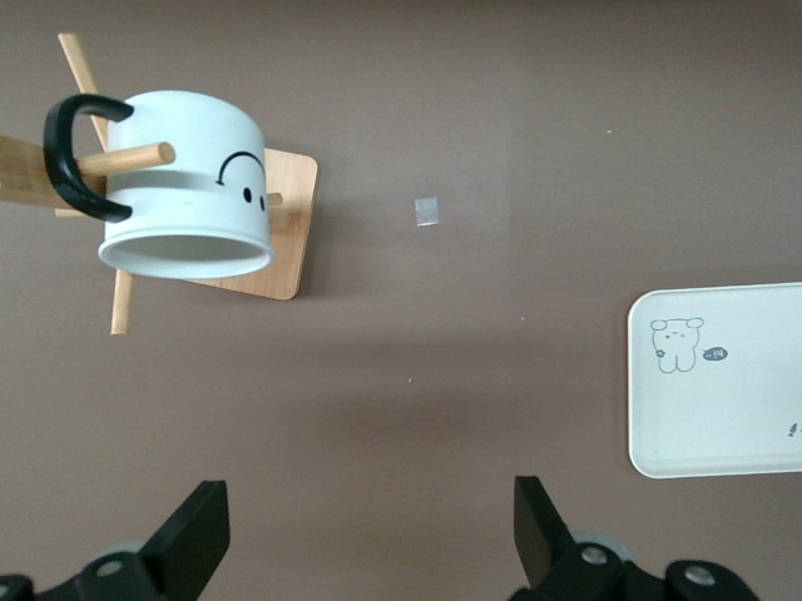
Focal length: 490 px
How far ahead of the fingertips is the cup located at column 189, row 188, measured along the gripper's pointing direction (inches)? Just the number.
3.8
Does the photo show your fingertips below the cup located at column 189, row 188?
yes
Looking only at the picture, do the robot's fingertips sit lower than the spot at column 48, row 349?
yes
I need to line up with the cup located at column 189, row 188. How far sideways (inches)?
left by 4.0
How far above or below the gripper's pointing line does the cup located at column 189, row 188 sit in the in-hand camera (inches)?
up by 4.5
